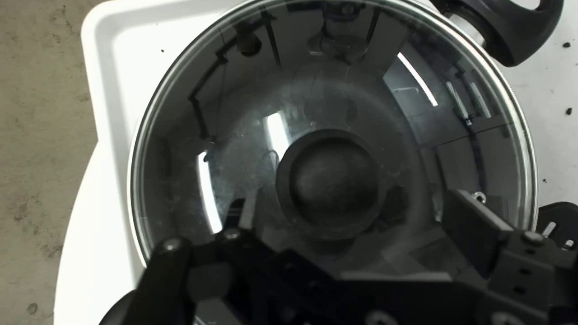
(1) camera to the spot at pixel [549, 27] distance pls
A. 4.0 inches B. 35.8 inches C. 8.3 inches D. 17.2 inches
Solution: C
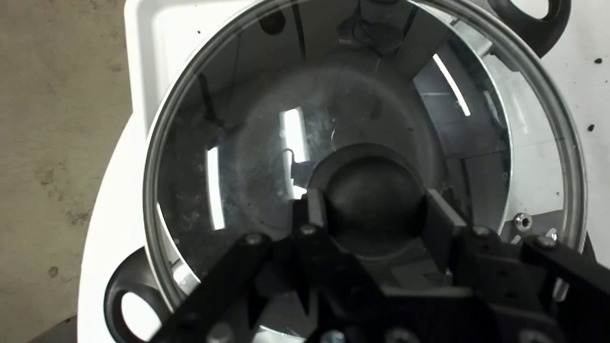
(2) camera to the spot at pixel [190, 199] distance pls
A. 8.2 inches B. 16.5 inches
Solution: A
